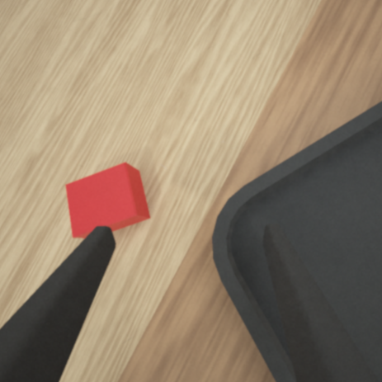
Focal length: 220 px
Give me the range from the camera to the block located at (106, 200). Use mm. Approximately 143 mm.
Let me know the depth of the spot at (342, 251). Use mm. I'd estimate 114 mm.
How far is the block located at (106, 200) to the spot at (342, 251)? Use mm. roughly 145 mm
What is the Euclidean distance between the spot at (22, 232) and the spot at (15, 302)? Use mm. Looks like 49 mm.
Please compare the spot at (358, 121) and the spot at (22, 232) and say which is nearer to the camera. the spot at (358, 121)
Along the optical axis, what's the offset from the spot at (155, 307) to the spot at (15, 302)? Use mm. Approximately 28 mm.
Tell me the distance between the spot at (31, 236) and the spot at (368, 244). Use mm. Around 228 mm.
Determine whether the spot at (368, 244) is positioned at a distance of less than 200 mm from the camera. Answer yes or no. Yes
